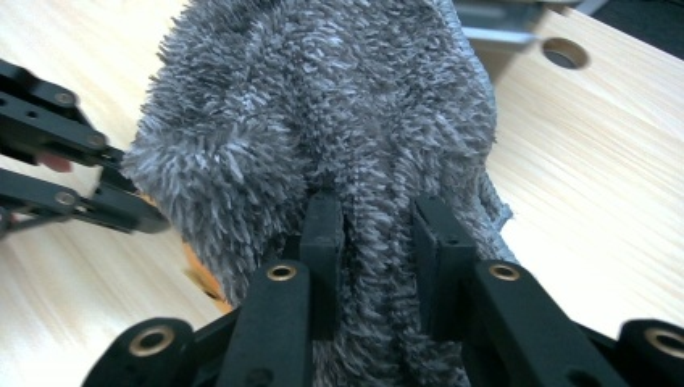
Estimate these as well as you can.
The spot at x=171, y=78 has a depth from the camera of one hundred fifteen millimetres.
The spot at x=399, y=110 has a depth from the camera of one hundred eighteen millimetres.
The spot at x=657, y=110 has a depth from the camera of three hundred twenty-nine millimetres.
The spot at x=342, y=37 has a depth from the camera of one hundred twenty-two millimetres.
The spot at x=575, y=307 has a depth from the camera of two hundred thirty-one millimetres.
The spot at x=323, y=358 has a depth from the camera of ninety-one millimetres.
